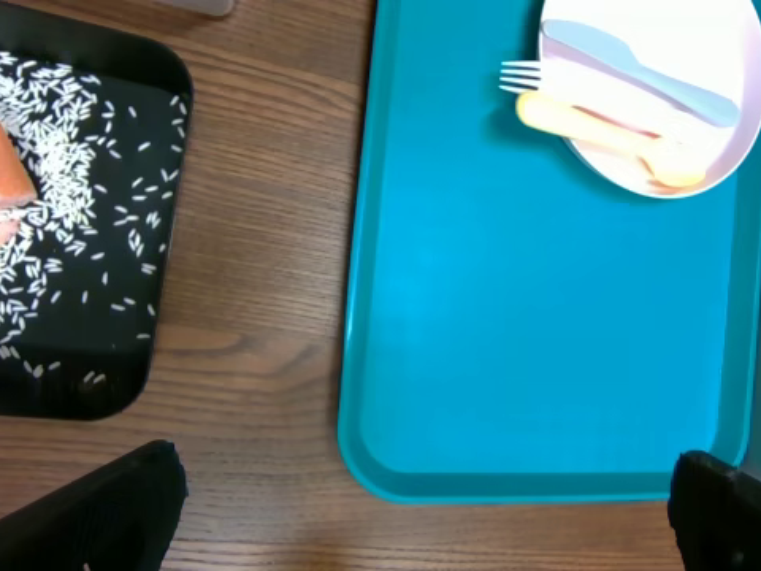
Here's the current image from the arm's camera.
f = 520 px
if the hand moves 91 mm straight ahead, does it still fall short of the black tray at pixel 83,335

yes

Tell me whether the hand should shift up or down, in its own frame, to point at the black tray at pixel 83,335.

down

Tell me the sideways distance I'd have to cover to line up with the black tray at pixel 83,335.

18.4 cm left

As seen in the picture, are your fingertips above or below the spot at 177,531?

above

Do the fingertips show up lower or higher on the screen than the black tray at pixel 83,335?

lower

